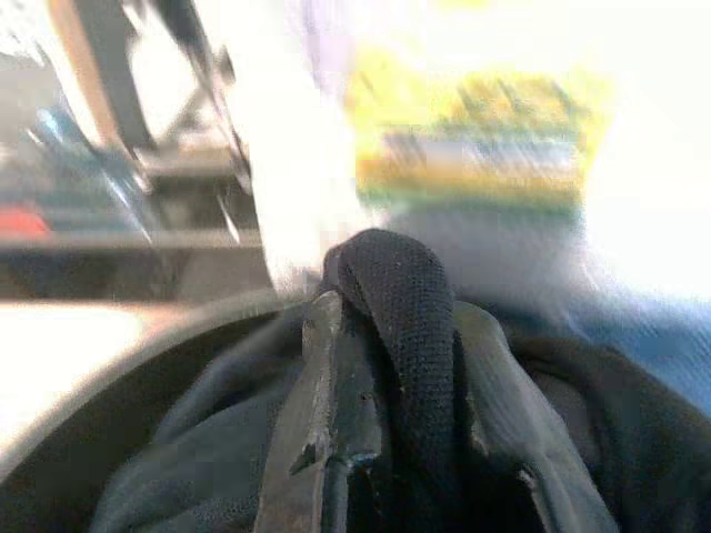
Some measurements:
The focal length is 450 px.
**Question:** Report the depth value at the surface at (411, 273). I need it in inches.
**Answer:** 2.9 in

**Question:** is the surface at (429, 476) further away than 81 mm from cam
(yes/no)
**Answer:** no

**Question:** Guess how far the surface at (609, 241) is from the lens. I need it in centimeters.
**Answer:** 19.5 cm

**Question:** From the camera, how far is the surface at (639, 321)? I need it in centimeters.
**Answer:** 22.8 cm

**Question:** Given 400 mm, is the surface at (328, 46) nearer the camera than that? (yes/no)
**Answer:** yes

